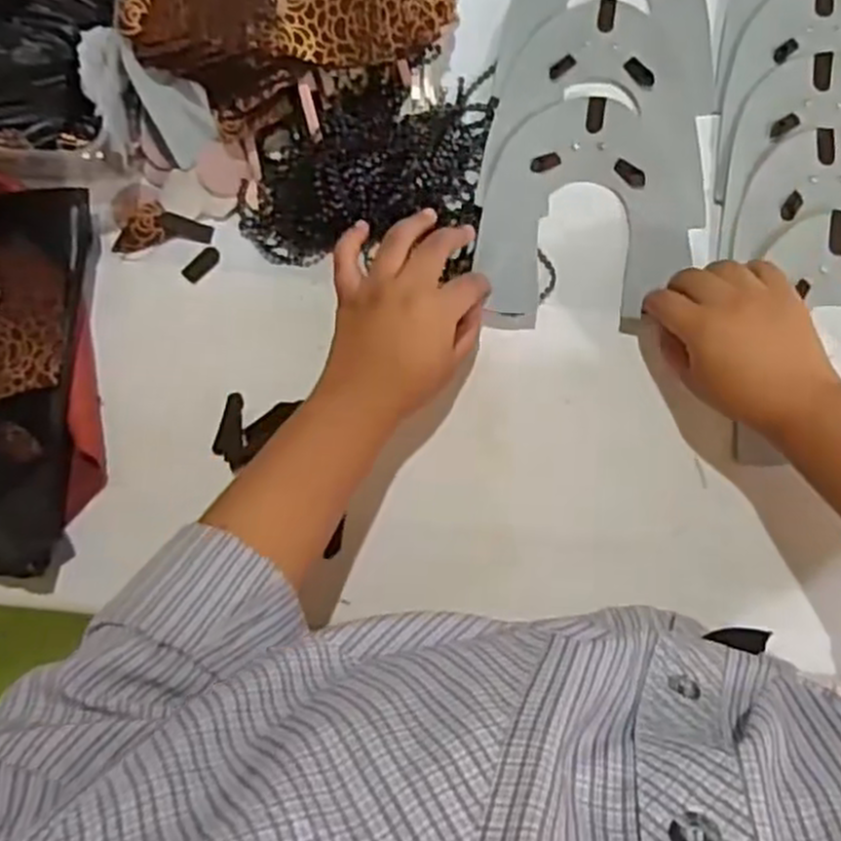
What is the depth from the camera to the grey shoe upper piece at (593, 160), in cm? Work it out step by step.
Edges: (481, 211), (701, 211)
Actual size across the line of sight: about 14.9 cm
Size in the image = 701 - 481 = 220 px
Focal length: about 770 px
Distance from the camera = focal length * actual size / size in the image = 770 * 14.9 / 220 = 52.1 cm
